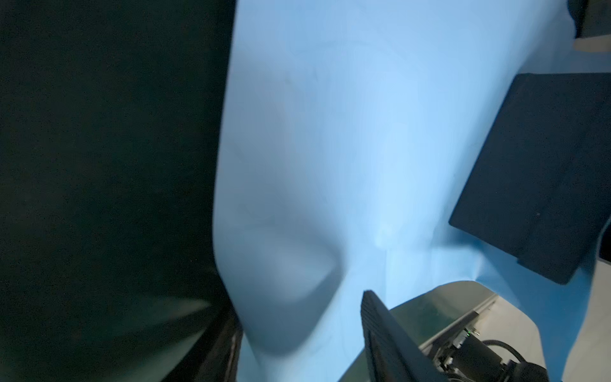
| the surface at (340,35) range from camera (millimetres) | 61 |
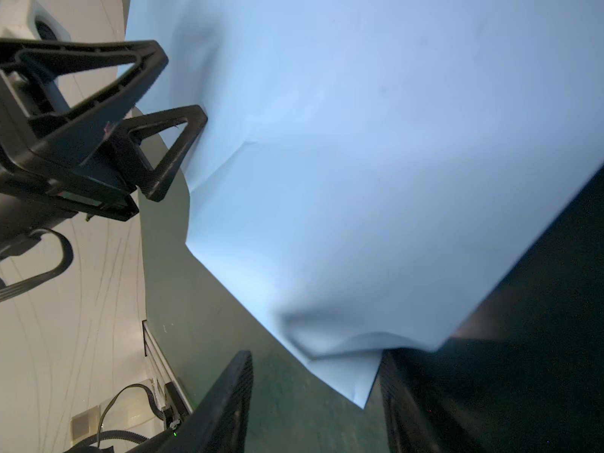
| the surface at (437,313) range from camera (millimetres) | 81 |
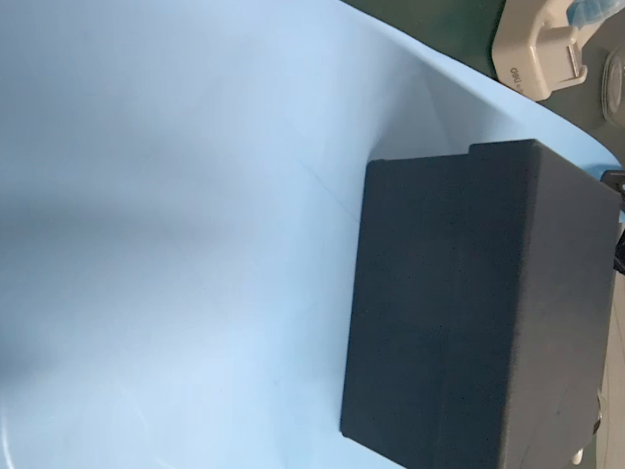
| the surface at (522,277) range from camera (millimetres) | 158 |
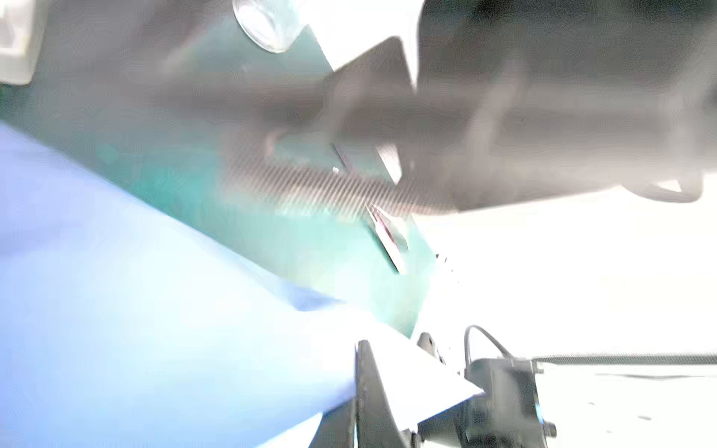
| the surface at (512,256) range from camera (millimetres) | 523 |
